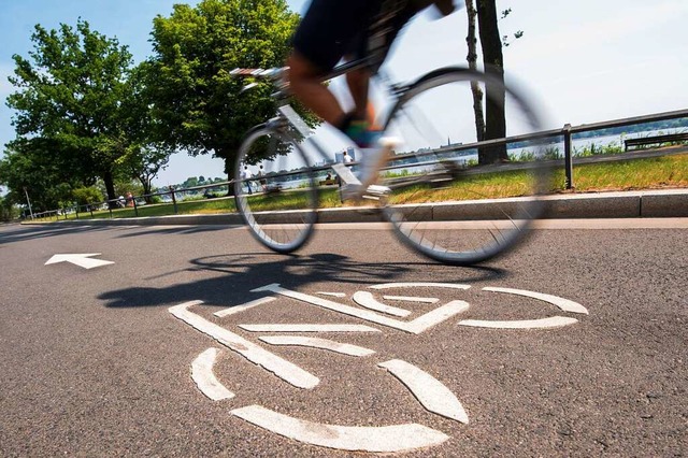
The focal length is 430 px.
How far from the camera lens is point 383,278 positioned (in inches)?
123

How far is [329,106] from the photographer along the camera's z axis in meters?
3.20

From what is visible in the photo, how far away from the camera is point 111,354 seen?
7.61ft

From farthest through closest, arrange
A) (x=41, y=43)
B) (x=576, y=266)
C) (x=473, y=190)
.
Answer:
(x=41, y=43) → (x=473, y=190) → (x=576, y=266)

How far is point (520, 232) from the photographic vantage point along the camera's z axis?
2986 mm

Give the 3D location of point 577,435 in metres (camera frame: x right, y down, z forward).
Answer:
(0.66, 0.59, 1.22)

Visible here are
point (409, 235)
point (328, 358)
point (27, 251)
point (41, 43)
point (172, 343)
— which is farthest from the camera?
point (41, 43)

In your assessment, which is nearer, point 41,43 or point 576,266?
point 576,266

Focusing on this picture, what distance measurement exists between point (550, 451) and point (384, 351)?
83cm

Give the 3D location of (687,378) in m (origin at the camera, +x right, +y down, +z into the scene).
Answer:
(1.16, 0.51, 1.46)

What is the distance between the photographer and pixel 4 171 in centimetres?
6994

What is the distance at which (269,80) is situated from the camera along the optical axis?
3807 millimetres

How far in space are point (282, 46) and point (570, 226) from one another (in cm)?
2512

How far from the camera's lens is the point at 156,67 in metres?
25.5

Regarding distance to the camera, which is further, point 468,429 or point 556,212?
point 556,212

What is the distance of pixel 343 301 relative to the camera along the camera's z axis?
2.69m

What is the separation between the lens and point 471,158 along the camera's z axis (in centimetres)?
341

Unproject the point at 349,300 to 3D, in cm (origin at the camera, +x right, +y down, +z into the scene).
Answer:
(4, 45, 270)

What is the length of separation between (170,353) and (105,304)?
160cm

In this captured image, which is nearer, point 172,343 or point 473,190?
point 172,343

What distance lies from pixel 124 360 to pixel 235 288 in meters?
1.23

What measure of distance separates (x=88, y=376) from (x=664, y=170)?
6.57 meters

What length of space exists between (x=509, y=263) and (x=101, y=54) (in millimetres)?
44506
